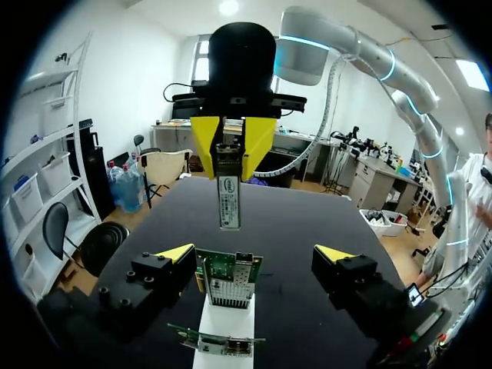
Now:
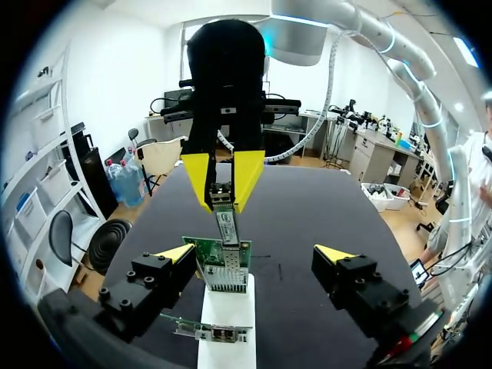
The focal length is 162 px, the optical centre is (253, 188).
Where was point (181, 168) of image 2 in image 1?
[186, 181]
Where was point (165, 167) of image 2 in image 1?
[167, 178]
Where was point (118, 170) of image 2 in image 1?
[120, 173]
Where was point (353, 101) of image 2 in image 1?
[356, 128]
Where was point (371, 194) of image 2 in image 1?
[369, 220]
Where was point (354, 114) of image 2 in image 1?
[357, 141]
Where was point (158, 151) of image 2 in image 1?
[162, 160]
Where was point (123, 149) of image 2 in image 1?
[126, 154]
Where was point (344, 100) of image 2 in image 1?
[348, 127]
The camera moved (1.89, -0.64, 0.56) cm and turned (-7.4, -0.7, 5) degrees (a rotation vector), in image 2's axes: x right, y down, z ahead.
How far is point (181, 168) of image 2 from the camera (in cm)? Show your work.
Same point in image 1: (186, 181)
Lens distortion: too large to triangulate
Depth by eye ~ 54.4 cm
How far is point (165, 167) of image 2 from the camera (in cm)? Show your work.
Same point in image 1: (167, 178)
Lens distortion: too large to triangulate
Depth by eye ~ 127.0 cm
